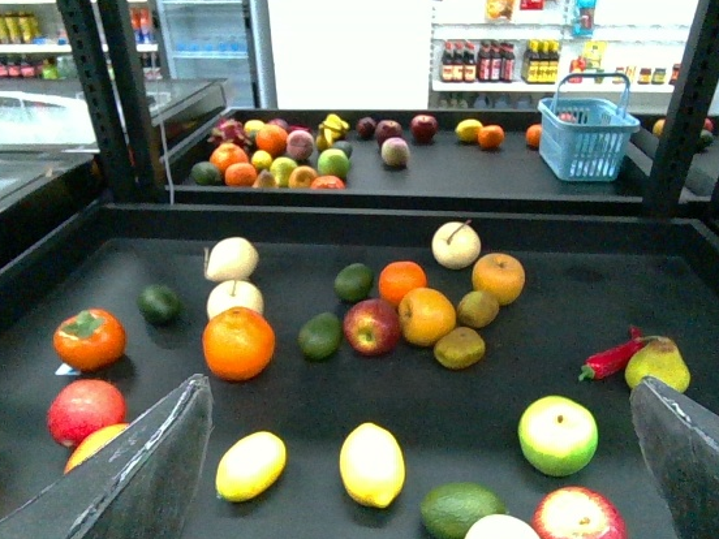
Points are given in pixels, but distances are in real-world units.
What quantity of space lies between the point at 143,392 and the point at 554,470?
20.73 inches

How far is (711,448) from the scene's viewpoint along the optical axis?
7.7cm

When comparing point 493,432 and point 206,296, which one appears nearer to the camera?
point 493,432

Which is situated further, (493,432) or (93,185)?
(93,185)

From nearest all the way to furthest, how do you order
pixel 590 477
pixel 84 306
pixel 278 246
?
pixel 590 477, pixel 84 306, pixel 278 246

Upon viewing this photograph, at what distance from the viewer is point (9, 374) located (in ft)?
2.42

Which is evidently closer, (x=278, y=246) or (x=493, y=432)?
(x=493, y=432)

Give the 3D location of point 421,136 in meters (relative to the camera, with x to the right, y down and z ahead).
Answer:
(0.207, -0.443, 1.725)

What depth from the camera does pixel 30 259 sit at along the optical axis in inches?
34.88

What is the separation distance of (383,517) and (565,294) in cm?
53.1

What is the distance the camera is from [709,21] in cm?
83.8

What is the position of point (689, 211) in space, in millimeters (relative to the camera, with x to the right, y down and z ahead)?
(694, -122, 1063)

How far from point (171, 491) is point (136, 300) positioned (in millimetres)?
886

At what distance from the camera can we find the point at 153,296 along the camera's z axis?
815 millimetres

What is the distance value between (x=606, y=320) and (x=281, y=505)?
22.73 inches

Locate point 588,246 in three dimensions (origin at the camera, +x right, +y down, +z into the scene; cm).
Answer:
(45.5, -4.5, 101.5)

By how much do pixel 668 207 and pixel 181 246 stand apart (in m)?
0.98

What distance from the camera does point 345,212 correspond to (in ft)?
3.40

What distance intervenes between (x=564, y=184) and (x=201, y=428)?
1.42 m

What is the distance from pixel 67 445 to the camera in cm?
59.5

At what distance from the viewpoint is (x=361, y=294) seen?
34.26 inches

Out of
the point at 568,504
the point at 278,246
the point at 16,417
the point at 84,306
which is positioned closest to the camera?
the point at 568,504

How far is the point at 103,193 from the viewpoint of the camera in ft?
3.65
